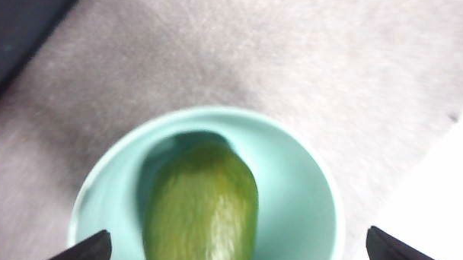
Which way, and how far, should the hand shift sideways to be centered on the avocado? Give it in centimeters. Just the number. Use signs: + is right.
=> -1.9
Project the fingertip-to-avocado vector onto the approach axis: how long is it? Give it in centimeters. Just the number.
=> 3.4
